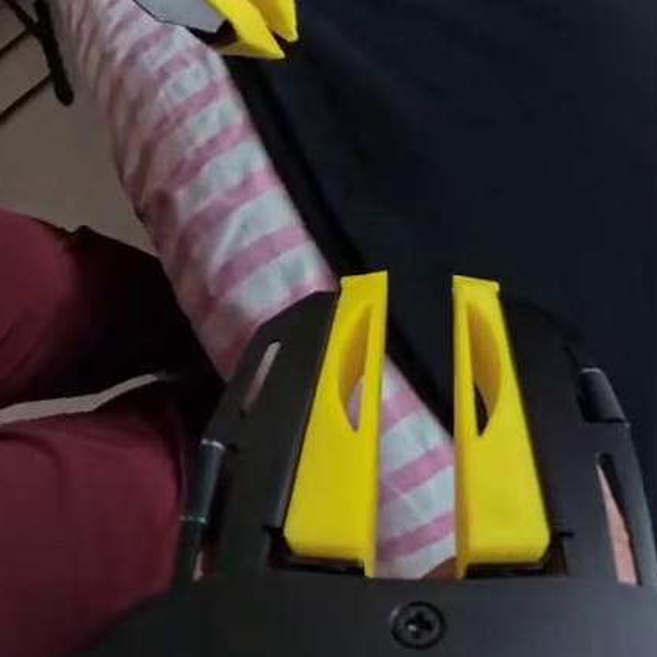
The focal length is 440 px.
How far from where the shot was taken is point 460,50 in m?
0.24

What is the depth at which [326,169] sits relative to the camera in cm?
24.1

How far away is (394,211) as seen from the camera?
24.0cm

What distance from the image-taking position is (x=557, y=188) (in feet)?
0.77

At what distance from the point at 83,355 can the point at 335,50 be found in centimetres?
35.6

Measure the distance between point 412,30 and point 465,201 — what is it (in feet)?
0.41

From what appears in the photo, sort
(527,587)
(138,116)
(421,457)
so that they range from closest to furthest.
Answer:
(527,587), (421,457), (138,116)

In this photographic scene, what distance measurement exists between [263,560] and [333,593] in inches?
0.58

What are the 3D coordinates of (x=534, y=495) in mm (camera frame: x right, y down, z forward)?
(32, 28, 63)

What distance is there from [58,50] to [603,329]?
125.0 cm

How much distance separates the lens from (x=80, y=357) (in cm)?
40.5

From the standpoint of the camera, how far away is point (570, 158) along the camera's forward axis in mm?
236

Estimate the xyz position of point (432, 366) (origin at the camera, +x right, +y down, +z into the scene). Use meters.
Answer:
(0.056, 0.021, 0.234)

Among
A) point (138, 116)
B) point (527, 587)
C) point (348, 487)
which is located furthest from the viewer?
point (138, 116)

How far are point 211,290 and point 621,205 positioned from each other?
266mm

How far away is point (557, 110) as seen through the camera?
0.777ft

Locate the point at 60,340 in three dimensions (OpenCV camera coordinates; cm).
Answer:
(-24.7, 1.5, 37.0)

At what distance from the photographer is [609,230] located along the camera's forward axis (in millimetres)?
233

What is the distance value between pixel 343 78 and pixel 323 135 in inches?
1.65

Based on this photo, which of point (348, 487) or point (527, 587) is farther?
point (348, 487)

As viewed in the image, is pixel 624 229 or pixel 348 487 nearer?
pixel 348 487

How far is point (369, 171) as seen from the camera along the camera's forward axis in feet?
0.79
